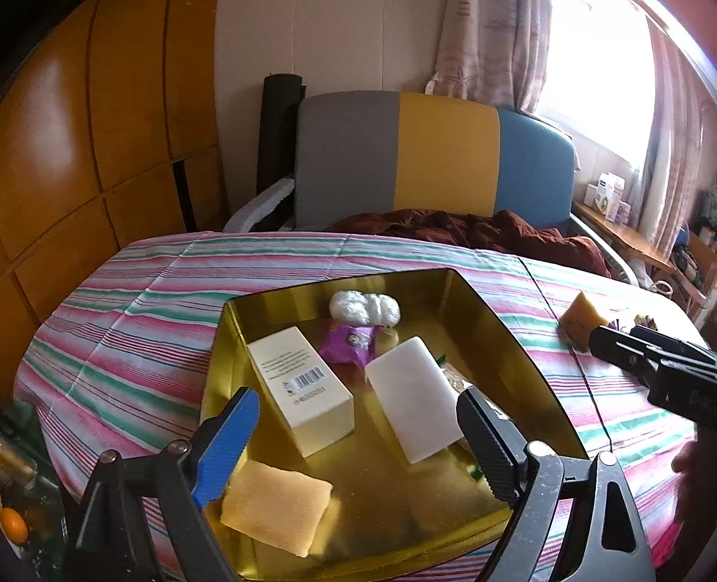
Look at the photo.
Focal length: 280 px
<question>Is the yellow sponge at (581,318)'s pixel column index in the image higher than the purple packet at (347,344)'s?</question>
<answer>Yes</answer>
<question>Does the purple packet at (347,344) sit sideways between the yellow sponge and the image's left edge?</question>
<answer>Yes</answer>
